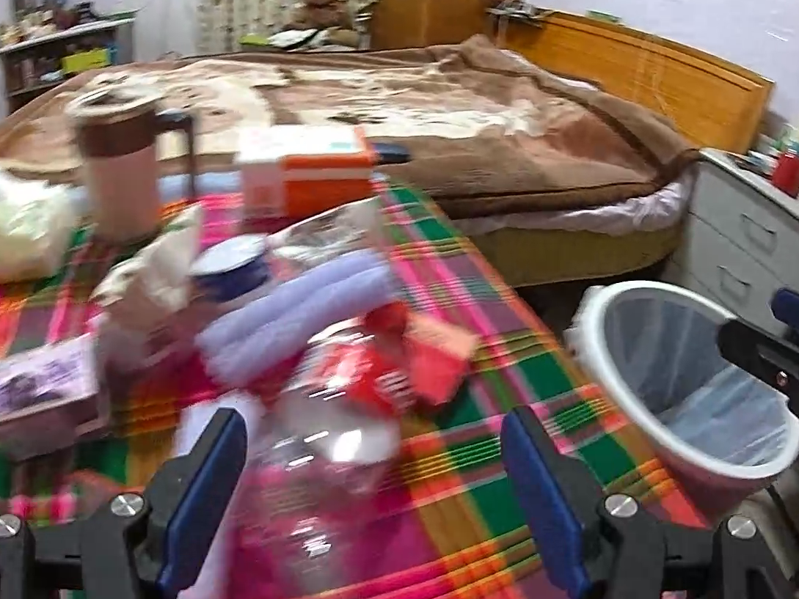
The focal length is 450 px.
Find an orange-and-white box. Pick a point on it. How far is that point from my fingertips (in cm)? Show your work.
Where the fingertips would meet: pixel (371, 415), depth ≈ 13.1 cm
Orange-and-white box: pixel (298, 171), depth ≈ 39.6 cm
Ahead = object depth - fingertip depth = 39.6 - 13.1 = 26.5 cm
Right of the fingertips ≈ -6.7 cm
Down from the fingertips ≈ -15.0 cm
Straight-line distance = sqrt(ahead^2 + right^2 + down^2) = sqrt(26.5^2 + (-6.7)^2 + (-15.0)^2) = 31.2 cm
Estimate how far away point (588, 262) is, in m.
0.88
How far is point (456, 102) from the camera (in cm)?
123.9
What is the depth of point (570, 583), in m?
0.06
